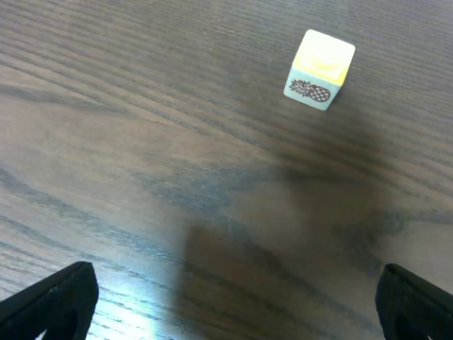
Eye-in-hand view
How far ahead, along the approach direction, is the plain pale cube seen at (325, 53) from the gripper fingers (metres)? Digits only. 0.112
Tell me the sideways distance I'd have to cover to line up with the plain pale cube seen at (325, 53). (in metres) 0.051 right
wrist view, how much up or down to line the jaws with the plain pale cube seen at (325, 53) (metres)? 0.056 up
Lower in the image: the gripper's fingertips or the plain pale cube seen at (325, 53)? the gripper's fingertips
